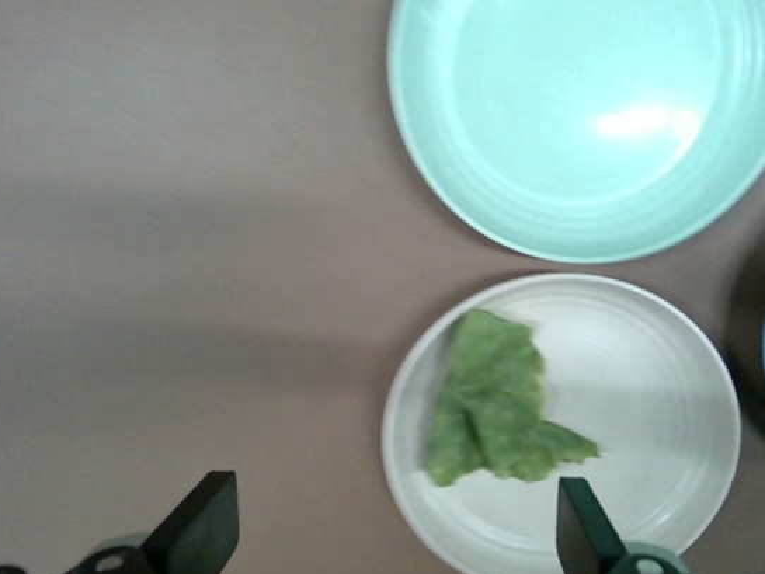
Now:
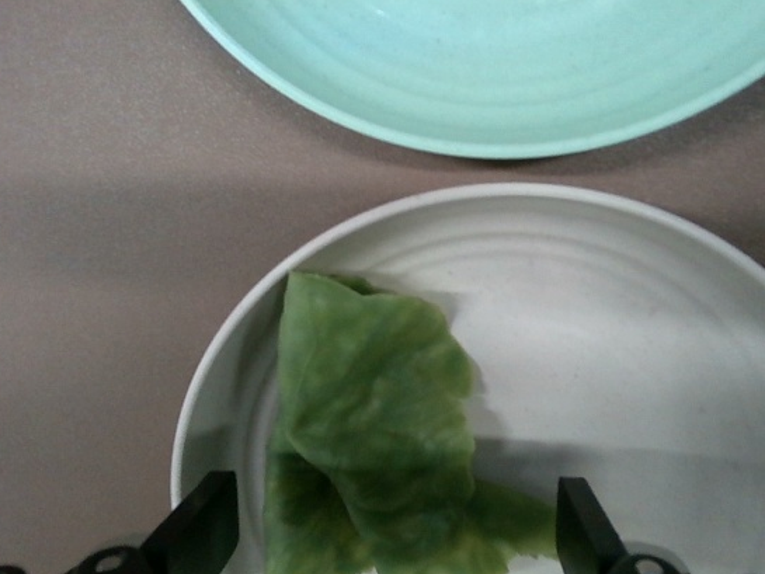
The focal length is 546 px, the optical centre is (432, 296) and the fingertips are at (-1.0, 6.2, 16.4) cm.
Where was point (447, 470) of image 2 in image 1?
[529, 412]
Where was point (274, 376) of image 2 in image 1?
[448, 359]
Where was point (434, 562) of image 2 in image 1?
[519, 460]
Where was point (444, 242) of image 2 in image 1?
[535, 296]
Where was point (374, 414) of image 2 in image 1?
[496, 381]
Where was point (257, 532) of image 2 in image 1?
[428, 443]
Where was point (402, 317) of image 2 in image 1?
[517, 333]
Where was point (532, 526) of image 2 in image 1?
[570, 444]
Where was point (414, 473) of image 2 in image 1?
[513, 413]
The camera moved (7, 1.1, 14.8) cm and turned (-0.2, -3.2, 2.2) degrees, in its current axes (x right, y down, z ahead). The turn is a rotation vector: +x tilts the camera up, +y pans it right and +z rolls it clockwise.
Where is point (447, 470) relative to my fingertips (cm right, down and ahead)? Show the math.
In image 1: (529, 412)
Lens distortion: small
With the camera's turn undone = (529, 412) rotated by (0.2, 3.2, -2.2) degrees = (565, 407)
Parallax in x = 565 - 447 = 118 px
Pixels from centre = 565 - 432 = 133 px
Depth = (focal length * move right - pixels from centre * move ahead) / parallax = (546 * 7 - 133 * 14.8) / 118 = (3822 - 1968.4) / 118 = 1853.6 / 118 = 15.7 cm
Right of the camera = (x - centre x) * depth / focal length = (447 - 432) * 15.7 / 546 = 0.4 cm
Down from the camera = (y - centre y) * depth / focal length = (470 - 296) * 15.7 / 546 = 5.0 cm
Offset = (right, down, depth) - fingertips = (0.4, 5.0, 15.7) - (-1.0, 6.2, 16.4) = (1.4, -1.2, -0.7) cm
Is that point where the fingertips would close? maybe
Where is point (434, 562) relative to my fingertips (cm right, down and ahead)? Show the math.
In image 1: (519, 460)
Lens distortion: small
With the camera's turn undone = (519, 460) rotated by (0.2, 3.2, -2.2) degrees = (557, 456)
Parallax in x = 557 - 434 = 123 px
Pixels from centre = 557 - 432 = 125 px
Depth = (focal length * move right - pixels from centre * move ahead) / parallax = (546 * 7 - 125 * 14.8) / 123 = (3822 - 1850) / 123 = 1972 / 123 = 16.0 cm
Right of the camera = (x - centre x) * depth / focal length = (434 - 432) * 16.0 / 546 = 0.1 cm
Down from the camera = (y - centre y) * depth / focal length = (562 - 296) * 16.0 / 546 = 7.8 cm
Offset = (right, down, depth) - fingertips = (0.1, 7.8, 16.0) - (-1.0, 6.2, 16.4) = (1.1, 1.6, -0.4) cm
Is that point where the fingertips would close? maybe
